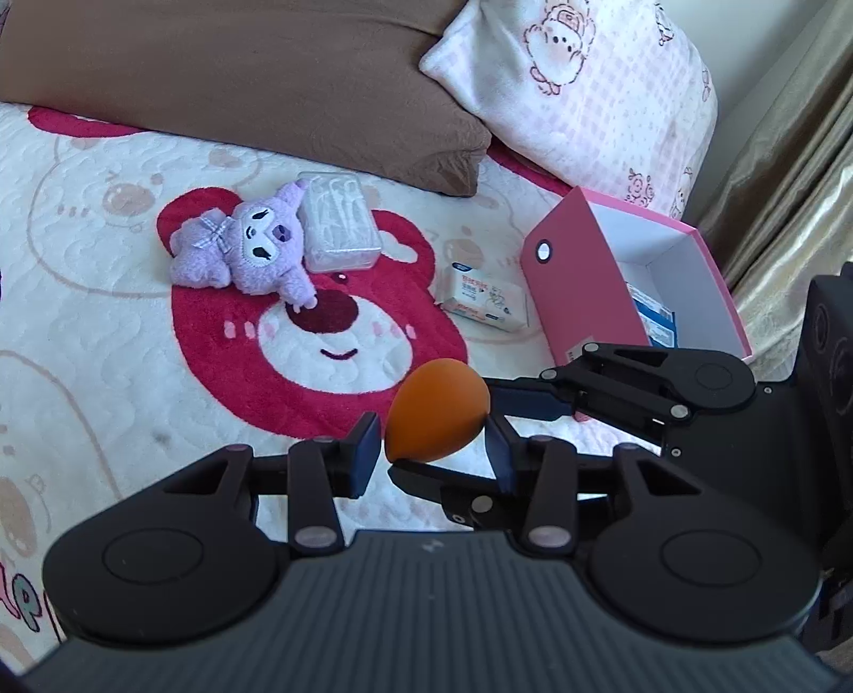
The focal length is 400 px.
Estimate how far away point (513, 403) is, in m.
0.173
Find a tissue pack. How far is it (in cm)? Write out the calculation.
Location: (485, 299)
Endpoints: (439, 282), (527, 311)
Span in pixels = sqrt((527 - 439)**2 + (311 - 282)**2) = 93 px
Physical span ~ 8.7 cm
Depth = focal length * physical span / span in pixels = 400 * 8.7 / 93 = 37.4 cm
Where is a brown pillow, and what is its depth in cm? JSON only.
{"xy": [240, 80], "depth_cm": 27.5}
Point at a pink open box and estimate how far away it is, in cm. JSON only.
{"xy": [576, 277], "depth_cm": 34.9}
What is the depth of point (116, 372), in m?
0.198
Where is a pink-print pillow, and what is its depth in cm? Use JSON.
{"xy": [587, 91], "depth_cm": 40.7}
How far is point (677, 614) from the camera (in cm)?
3.7
